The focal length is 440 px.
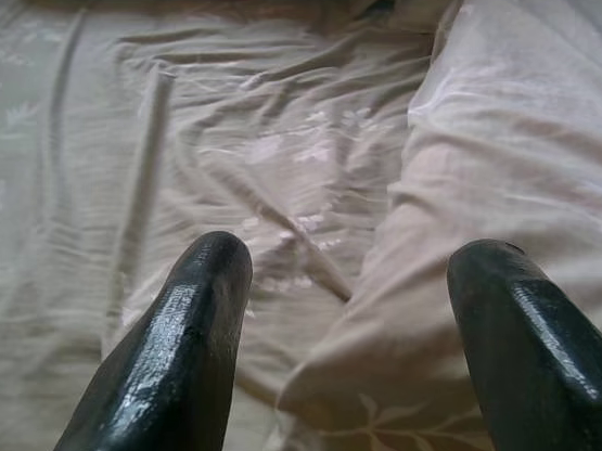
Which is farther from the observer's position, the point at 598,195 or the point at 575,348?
the point at 598,195

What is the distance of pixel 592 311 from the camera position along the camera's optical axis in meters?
0.236

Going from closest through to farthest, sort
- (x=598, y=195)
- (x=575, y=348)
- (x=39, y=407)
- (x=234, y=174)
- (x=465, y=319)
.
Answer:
(x=575, y=348) < (x=465, y=319) < (x=598, y=195) < (x=39, y=407) < (x=234, y=174)

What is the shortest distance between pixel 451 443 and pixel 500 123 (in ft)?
0.867

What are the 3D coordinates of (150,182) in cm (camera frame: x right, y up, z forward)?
(-17.6, 5.0, 51.2)

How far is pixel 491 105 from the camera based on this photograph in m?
0.392

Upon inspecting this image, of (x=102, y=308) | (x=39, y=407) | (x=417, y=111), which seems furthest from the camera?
(x=417, y=111)

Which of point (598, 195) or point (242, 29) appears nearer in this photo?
point (598, 195)

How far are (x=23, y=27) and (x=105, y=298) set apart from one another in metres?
0.675

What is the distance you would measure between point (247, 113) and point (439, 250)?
38.9 cm

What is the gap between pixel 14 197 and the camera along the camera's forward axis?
509 millimetres

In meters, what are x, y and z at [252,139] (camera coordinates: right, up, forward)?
(-0.062, 0.111, 0.561)

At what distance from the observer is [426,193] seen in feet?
1.102

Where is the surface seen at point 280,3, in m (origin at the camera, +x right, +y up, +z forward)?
(-0.038, 0.412, 0.807)

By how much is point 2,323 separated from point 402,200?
0.372 m

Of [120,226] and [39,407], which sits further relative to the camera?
[120,226]

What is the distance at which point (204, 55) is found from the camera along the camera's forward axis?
694 mm

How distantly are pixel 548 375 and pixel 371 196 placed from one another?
419mm

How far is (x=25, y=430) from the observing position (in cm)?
33.1

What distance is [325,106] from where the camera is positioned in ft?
1.960

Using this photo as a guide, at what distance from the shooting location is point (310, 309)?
38.8 centimetres

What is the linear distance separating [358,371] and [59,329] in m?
0.271

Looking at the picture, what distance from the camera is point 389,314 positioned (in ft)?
0.898
